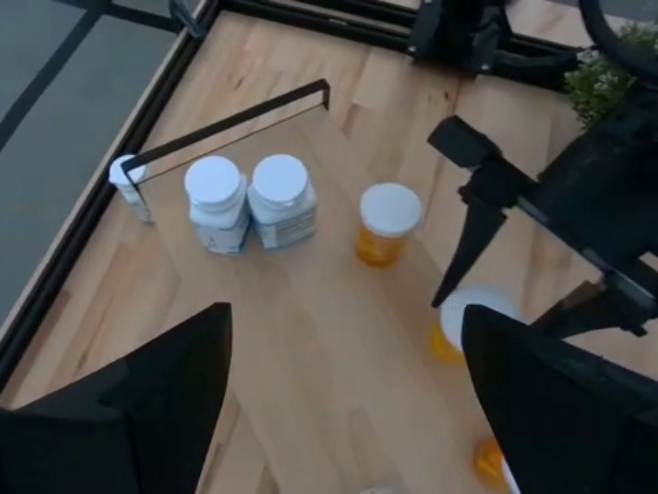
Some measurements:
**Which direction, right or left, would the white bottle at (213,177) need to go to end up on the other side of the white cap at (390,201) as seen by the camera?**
right

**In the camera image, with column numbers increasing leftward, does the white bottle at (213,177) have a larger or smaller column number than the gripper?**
larger

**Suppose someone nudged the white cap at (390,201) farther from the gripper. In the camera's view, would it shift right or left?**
right

